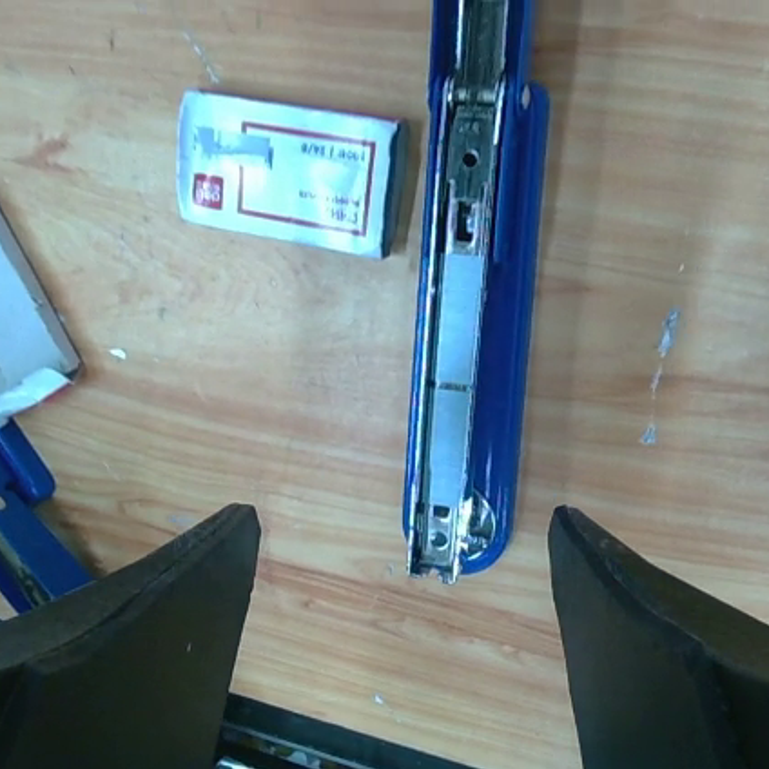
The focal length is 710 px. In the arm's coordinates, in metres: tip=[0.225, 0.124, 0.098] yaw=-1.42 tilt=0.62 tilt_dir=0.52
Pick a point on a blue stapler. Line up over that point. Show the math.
Blue stapler: pixel (492, 116)
Spot straight below the gripper: (460, 443)
Gap right in the picture ≈ 0.008 m
Gap up in the picture ≈ 0.086 m
Picture right, in the arm's axes = (cos(yaw), sin(yaw)) = (cos(-1.42), sin(-1.42)) = (0.150, -0.989)
Picture up, in the arm's axes = (-sin(yaw), cos(yaw)) = (0.989, 0.150)
Move = gap right · picture right + gap up · picture up = 0.008 · (0.150, -0.989) + 0.086 · (0.989, 0.150) = (0.086, 0.005) m
Goal = tip + move = (0.225, 0.124) + (0.086, 0.005) = (0.311, 0.129) m
Length of the move = √(0.086² + 0.005²) = 0.086 m
Lined up to begin with (within 0.02 m)? 0.086 ≥ 0.02, so no
